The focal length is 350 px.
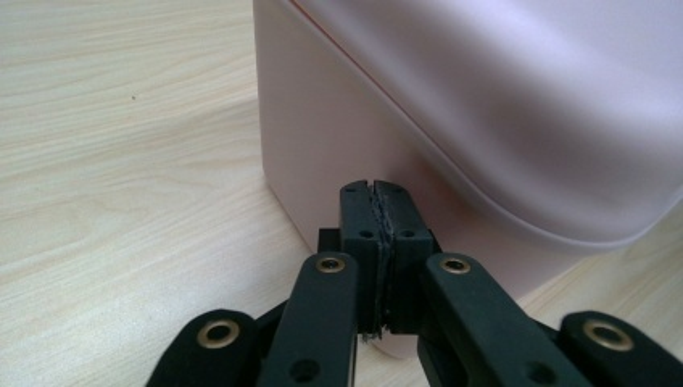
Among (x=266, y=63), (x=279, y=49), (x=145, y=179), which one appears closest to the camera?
(x=279, y=49)

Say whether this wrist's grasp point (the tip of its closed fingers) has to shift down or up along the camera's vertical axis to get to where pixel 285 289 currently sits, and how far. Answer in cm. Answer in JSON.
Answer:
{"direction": "down", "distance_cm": 4.3}

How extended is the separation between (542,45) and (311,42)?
0.225ft

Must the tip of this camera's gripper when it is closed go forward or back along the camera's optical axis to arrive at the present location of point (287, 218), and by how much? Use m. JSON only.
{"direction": "forward", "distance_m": 0.098}

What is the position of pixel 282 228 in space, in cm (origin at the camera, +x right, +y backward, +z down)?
(-3.5, -20.7, 2.0)

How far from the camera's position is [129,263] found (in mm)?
181

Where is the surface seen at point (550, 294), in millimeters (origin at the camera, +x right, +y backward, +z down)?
(125, -208, 60)

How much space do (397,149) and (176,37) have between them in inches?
11.61

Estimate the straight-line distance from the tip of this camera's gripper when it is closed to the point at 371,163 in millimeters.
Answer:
17

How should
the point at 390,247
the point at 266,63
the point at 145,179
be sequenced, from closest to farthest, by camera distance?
the point at 390,247 < the point at 266,63 < the point at 145,179

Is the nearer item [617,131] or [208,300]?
[617,131]

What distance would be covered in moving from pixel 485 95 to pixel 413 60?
0.019 metres

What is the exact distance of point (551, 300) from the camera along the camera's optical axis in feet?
0.675

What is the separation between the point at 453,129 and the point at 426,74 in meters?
0.014

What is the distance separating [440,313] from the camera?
0.066m

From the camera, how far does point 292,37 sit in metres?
0.128

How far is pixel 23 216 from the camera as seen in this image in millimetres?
188

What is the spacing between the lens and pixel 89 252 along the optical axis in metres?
0.181

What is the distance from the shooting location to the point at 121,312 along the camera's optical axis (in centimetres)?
16.6

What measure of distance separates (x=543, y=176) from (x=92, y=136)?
260mm

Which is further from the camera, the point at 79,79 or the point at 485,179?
the point at 79,79

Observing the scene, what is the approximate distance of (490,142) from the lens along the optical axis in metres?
0.073

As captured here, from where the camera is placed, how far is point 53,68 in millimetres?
261

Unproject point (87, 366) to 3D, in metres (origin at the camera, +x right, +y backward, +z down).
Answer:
(-0.111, -0.151, 0.075)

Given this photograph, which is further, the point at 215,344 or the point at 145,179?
the point at 145,179

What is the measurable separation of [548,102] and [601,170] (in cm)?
1.7

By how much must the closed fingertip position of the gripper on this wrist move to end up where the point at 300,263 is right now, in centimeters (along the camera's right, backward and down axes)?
(-3.2, -8.2, 3.2)
